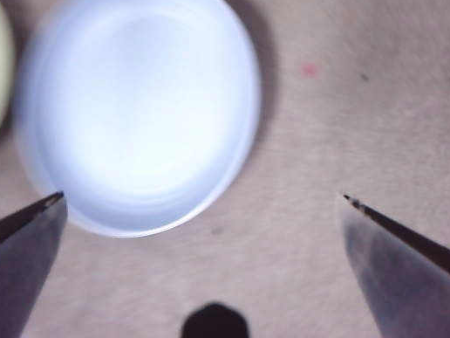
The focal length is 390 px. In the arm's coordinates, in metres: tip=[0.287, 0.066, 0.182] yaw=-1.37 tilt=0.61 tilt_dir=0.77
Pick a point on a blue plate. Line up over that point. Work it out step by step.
Blue plate: at (138, 98)
Going straight down, the gripper lands at: (291, 199)
Error right in the picture ≈ -0.123 m
Error up in the picture ≈ 0.079 m
Picture right, in the arm's axes = (cos(yaw), sin(yaw)) = (cos(-1.37), sin(-1.37)) = (0.199, -0.980)
Picture up, in the arm's axes = (-sin(yaw), cos(yaw)) = (0.980, 0.199)
Move = error right × picture right + error up × picture up = -0.123 × (0.199, -0.980) + 0.079 × (0.980, 0.199) = (0.053, 0.136) m
Target = tip + move = (0.287, 0.066) + (0.053, 0.136) = (0.340, 0.202) m
Distance to move = √(0.053² + 0.136²) = 0.146 m
Lined up to begin with (within 0.02 m)? 0.146 ≥ 0.02, so no
